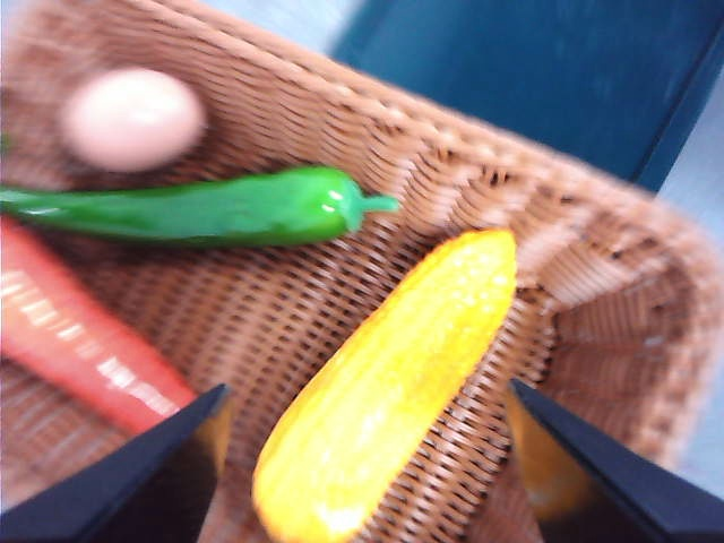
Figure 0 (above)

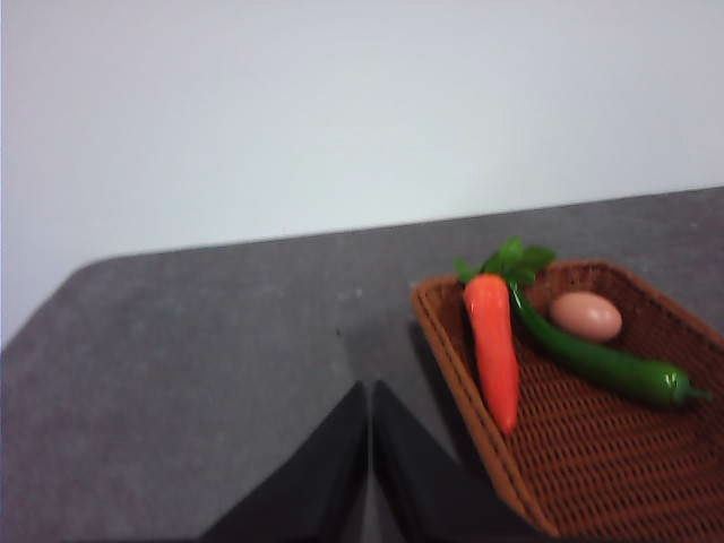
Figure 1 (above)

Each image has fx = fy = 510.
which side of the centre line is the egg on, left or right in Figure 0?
left
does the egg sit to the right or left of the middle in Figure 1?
right
